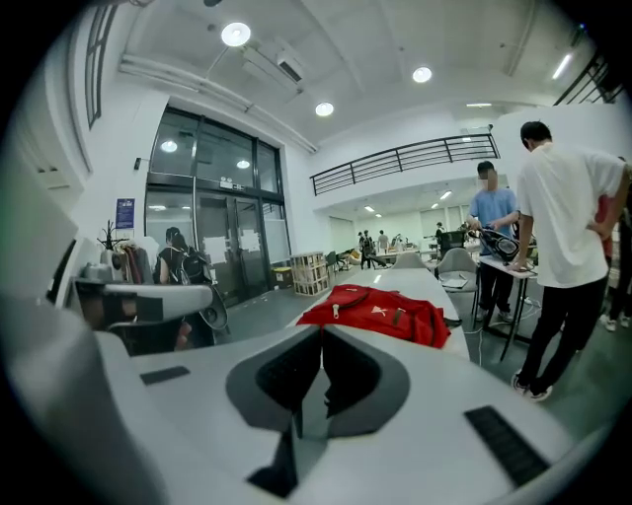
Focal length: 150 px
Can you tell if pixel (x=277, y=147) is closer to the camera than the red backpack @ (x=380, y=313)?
Nope.
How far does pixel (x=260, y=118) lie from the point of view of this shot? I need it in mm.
It's about 3229 millimetres away.
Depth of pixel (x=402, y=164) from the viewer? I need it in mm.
The camera is 3818 millimetres from pixel (x=402, y=164).
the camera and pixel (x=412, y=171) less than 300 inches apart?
Yep.
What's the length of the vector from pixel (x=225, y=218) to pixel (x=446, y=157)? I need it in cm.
Roughly 609.6 centimetres.
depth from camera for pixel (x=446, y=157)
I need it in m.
Approximately 3.139 metres.
